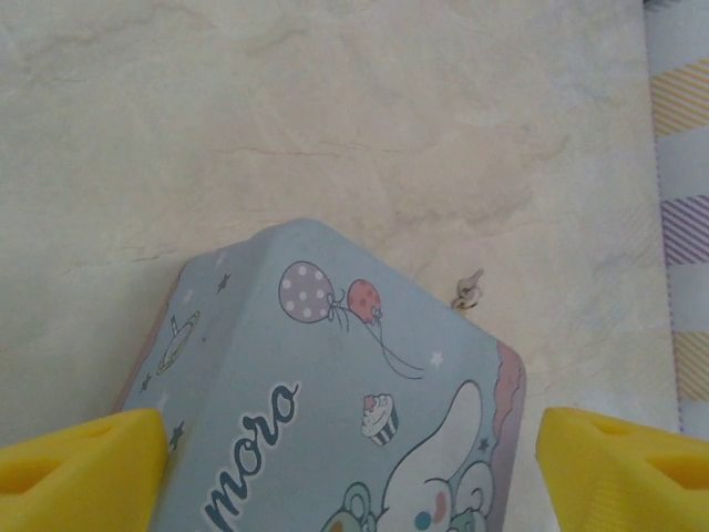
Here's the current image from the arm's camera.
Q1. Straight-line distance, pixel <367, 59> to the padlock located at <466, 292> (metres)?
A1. About 0.151 metres.

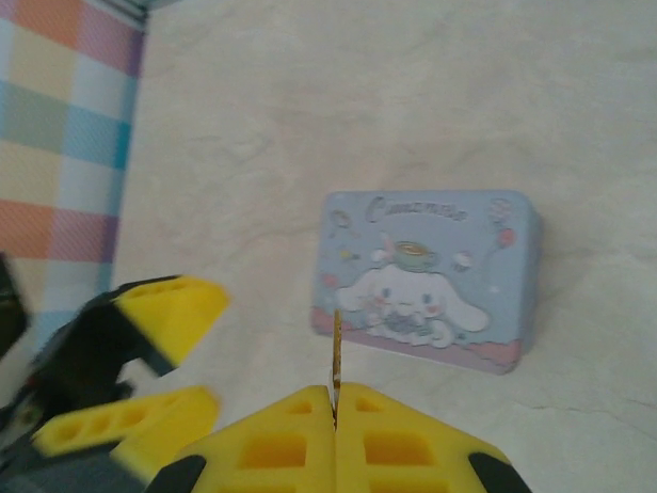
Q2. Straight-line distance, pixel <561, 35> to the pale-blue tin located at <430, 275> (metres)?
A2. About 0.235 metres.

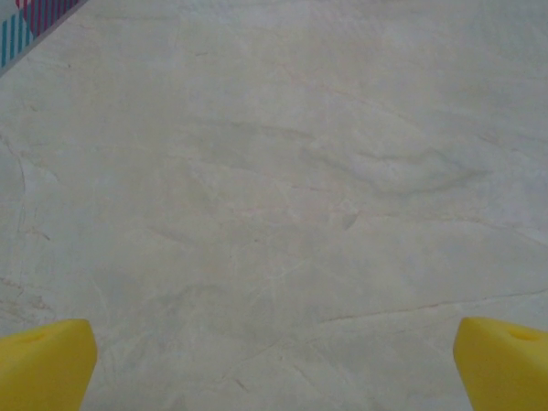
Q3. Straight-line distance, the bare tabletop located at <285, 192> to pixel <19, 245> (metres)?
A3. About 0.132 metres.

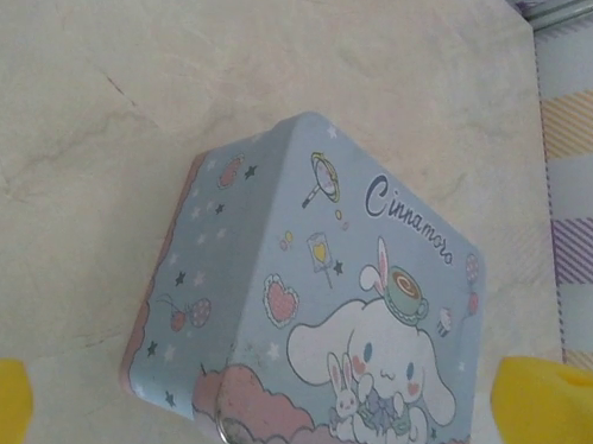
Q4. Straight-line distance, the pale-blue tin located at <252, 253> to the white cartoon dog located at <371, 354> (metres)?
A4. About 0.077 metres.

